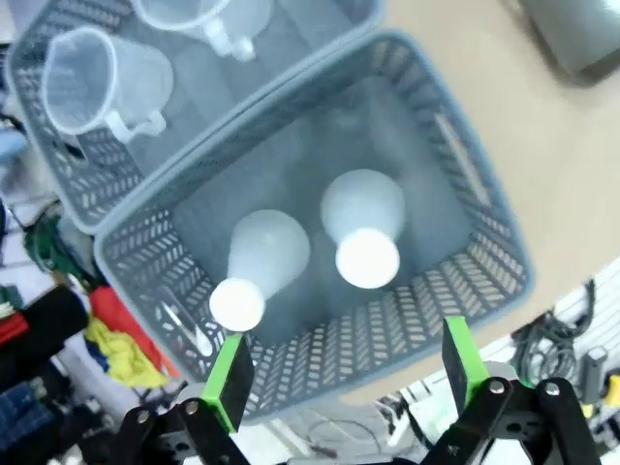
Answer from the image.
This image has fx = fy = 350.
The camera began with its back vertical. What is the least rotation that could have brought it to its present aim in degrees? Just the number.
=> 72
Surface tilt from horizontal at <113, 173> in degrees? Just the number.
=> 88
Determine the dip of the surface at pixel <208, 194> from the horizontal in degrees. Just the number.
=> 1
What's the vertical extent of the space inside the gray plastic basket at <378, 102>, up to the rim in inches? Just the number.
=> 4.8
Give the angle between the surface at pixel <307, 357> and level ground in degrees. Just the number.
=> 89
